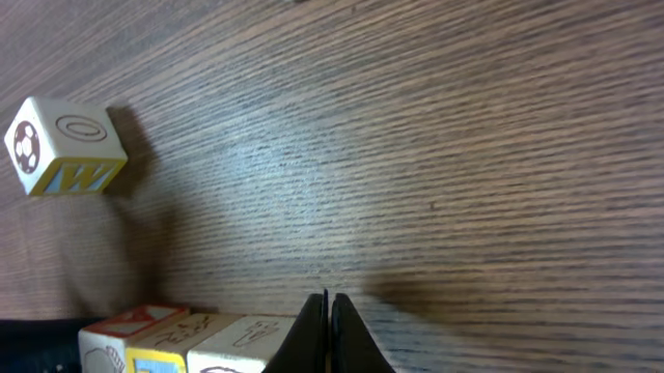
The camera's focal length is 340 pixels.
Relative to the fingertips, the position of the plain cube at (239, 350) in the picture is lower.
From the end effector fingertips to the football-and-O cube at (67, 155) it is 12 cm.
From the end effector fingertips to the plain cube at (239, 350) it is 3 cm.
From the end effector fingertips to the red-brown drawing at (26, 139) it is 14 cm.
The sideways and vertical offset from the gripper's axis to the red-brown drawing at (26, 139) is 12 cm left and 3 cm up.
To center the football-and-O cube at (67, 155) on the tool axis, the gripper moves 10 cm left and 3 cm up.
